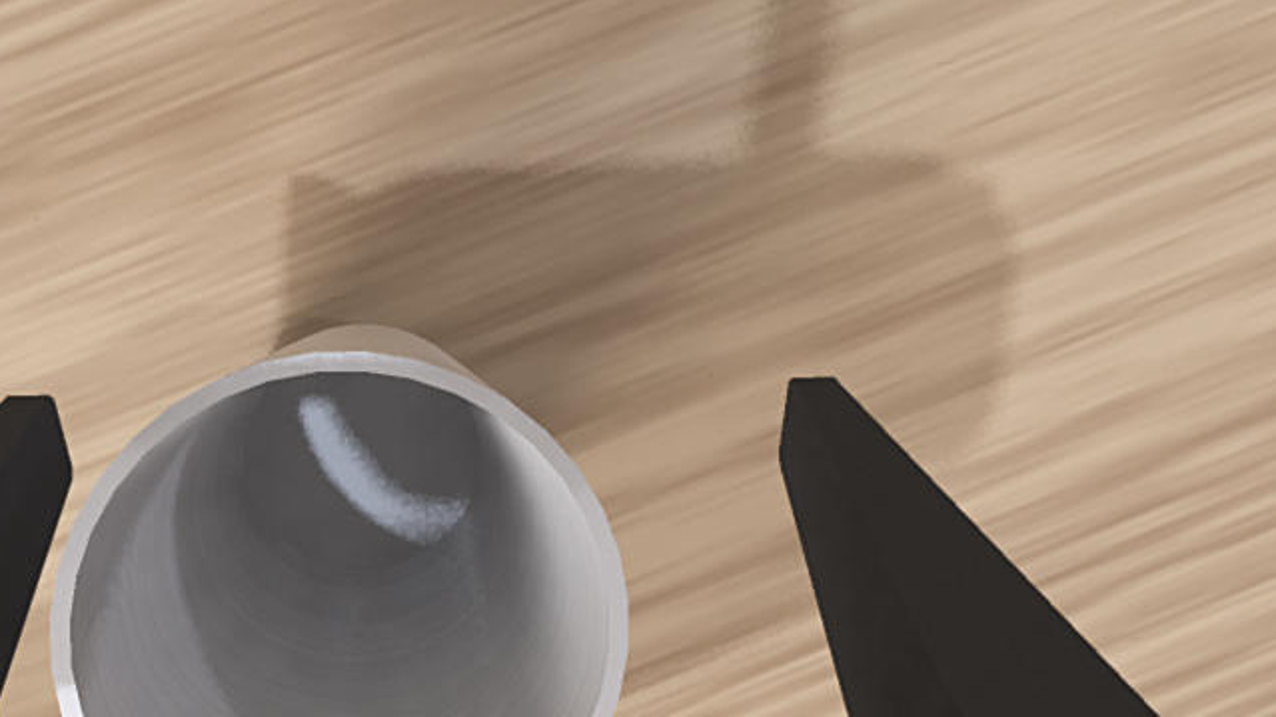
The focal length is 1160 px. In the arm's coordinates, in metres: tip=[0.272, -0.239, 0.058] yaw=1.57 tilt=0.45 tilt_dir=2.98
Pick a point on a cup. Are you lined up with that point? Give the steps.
Cup: pixel (340, 552)
Where the gripper would land: (417, 368)
Error right in the image: about -0.020 m
Error up in the image: about -0.059 m
Image right, in the arm's axes = (cos(yaw), sin(yaw)) = (cos(1.57), sin(1.57)) = (0.001, 1.000)
Image up, in the arm's axes = (-sin(yaw), cos(yaw)) = (-1.000, 0.001)
Move = error right * image right + error up * image up = -0.020 * (0.001, 1.000) + (-0.059) * (-1.000, 0.001) = (0.059, -0.020) m
New position = tip + move = (0.272, -0.239) + (0.059, -0.020) = (0.331, -0.259) m
Distance to move = sqrt(0.059^2 + (-0.020)^2) = 0.062 m
Lined up (within 0.02 m)? 0.062 >= 0.02, so no
